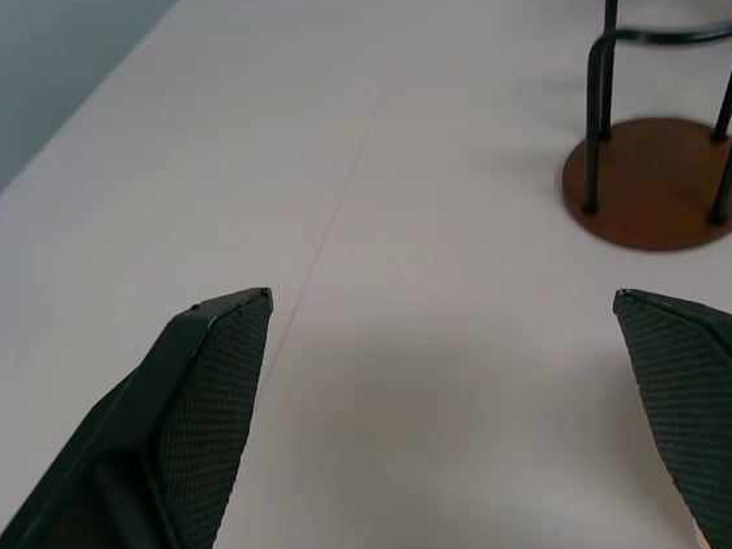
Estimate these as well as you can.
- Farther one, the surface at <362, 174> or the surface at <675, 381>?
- the surface at <362, 174>
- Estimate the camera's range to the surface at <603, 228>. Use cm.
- 29.0 cm
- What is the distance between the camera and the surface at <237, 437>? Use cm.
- 8.5 cm
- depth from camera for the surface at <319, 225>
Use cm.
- 37.5 cm
